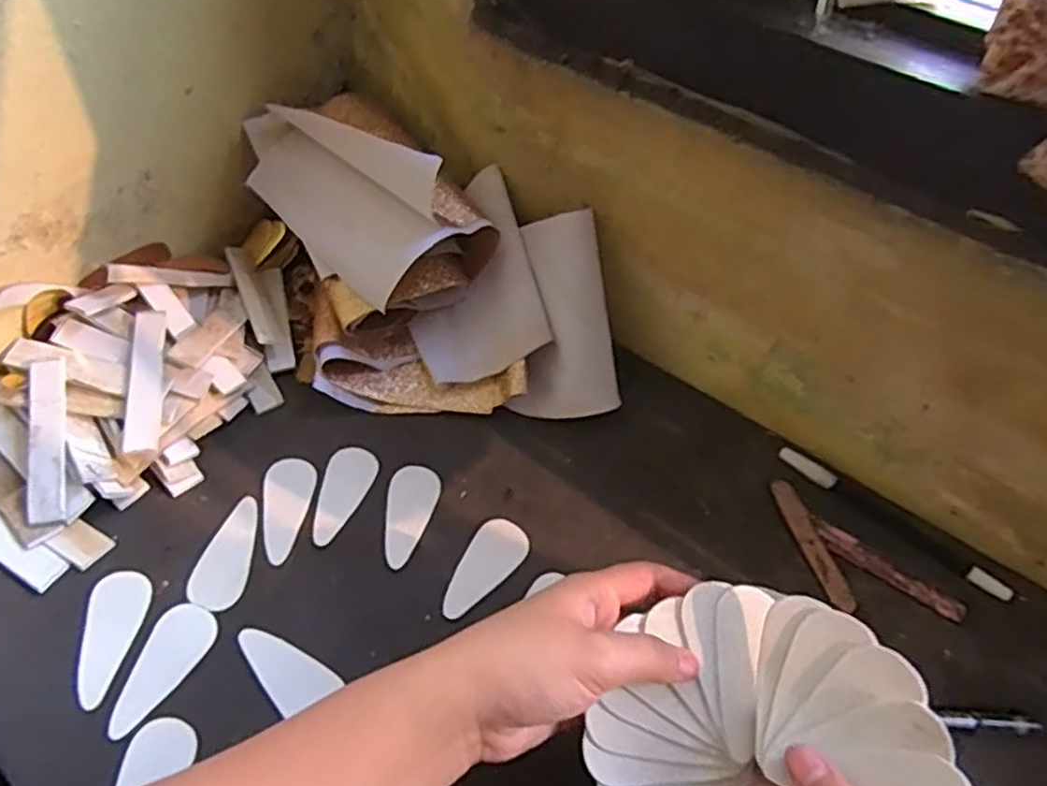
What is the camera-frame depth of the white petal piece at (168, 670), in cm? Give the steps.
Edges: (211, 612), (108, 737)
True size parallel to the image plane ≈ 8.7 cm
Size in the image = √((211 − 108)² + (737 − 612)²) = 162 px
Focal length ≈ 700 px
Depth = focal length × true size / size in the image = 700 × 8.7 / 162 = 37.6 cm
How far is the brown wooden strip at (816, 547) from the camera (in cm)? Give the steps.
Edges: (778, 480), (850, 613)
True size parallel to the image plane ≈ 9.5 cm
Size in the image = √((850 − 778)² + (613 − 480)²) = 151 px
Depth = focal length × true size / size in the image = 700 × 9.5 / 151 = 44.0 cm
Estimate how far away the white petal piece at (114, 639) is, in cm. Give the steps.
Edges: (143, 574), (78, 704)
True size parallel to the image plane ≈ 7.9 cm
Size in the image = √((143 − 78)² + (704 − 574)²) = 145 px
Depth = focal length × true size / size in the image = 700 × 7.9 / 145 = 38.1 cm
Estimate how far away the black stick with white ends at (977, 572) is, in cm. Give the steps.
Edges: (780, 450), (1013, 597)
True size parallel to the image plane ≈ 17.7 cm
Size in the image = √((1013 − 780)² + (597 − 450)²) = 275 px
Depth = focal length × true size / size in the image = 700 × 17.7 / 275 = 45.1 cm
